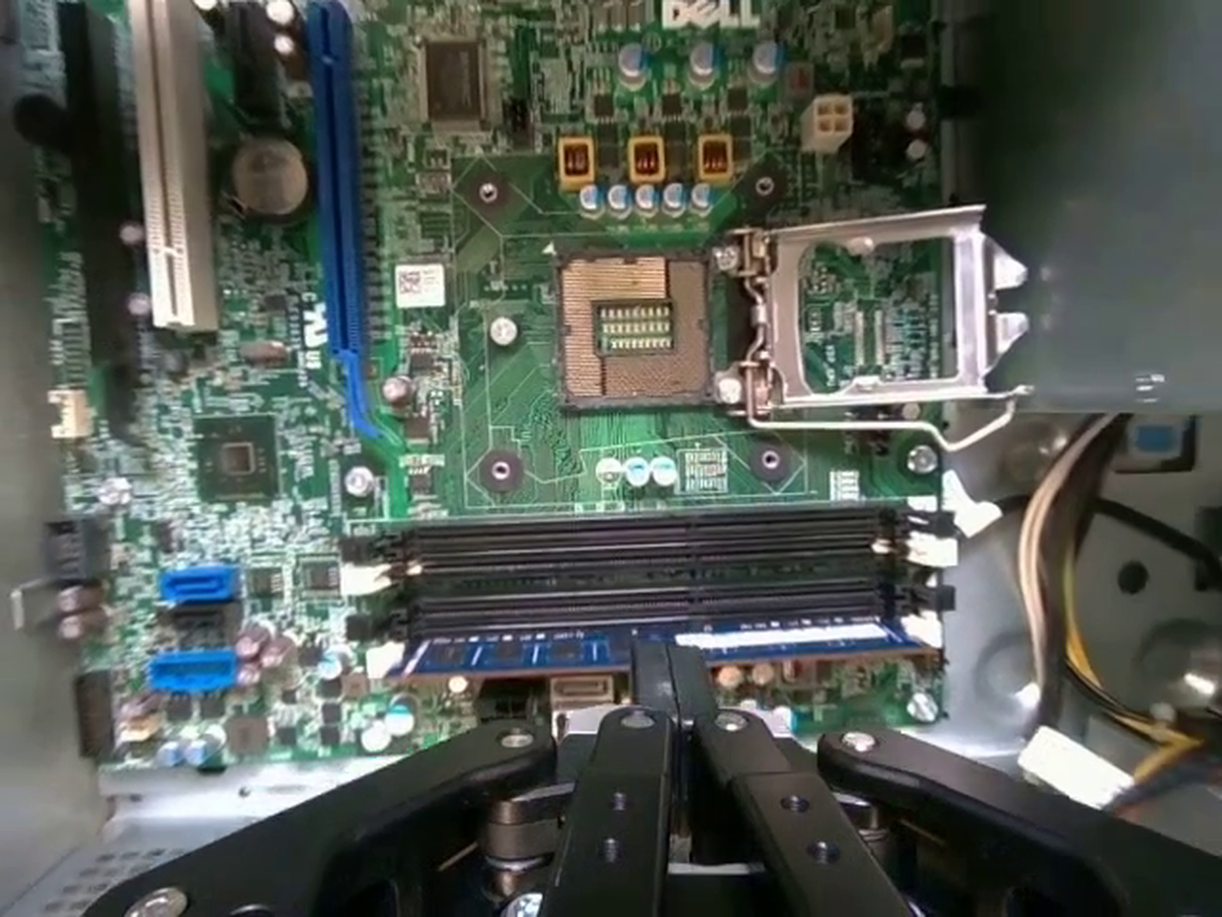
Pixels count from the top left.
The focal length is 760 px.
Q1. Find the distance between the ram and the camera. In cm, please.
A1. Approximately 19.6 centimetres.

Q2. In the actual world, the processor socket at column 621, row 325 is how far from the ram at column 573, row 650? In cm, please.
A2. The distance is about 8.7 centimetres.

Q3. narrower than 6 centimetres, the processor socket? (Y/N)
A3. Y

